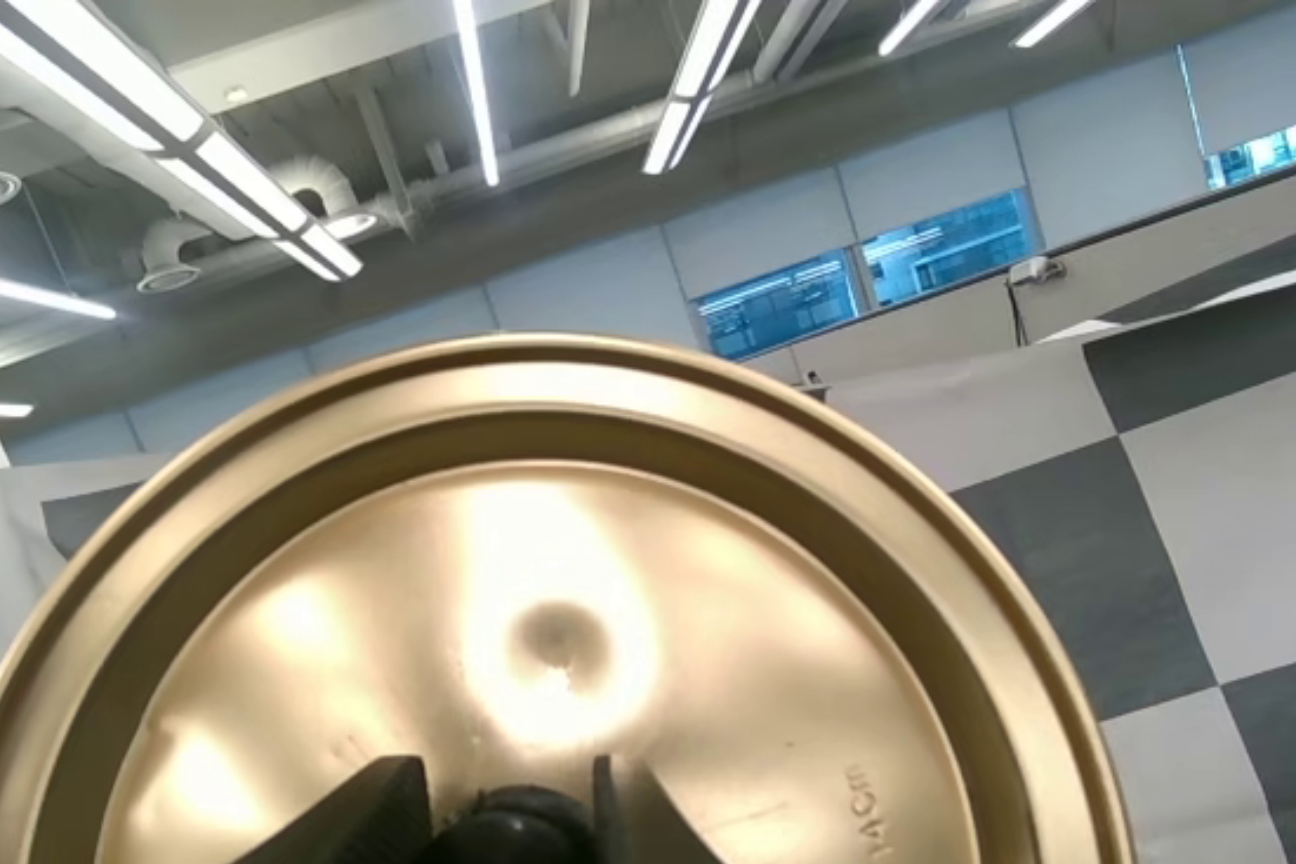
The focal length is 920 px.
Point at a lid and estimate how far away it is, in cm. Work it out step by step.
Pixel: (507, 559)
Endpoints: (21, 637), (1109, 765)
Apparent span = √((1109 - 21)² + (765 - 637)²) = 1096 px
Real span ≈ 15.8 cm
Depth = focal length · real span / apparent span = 920 · 15.8 / 1096 = 13.3 cm
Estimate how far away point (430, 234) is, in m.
4.981
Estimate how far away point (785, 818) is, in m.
0.140
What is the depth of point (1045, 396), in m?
0.547
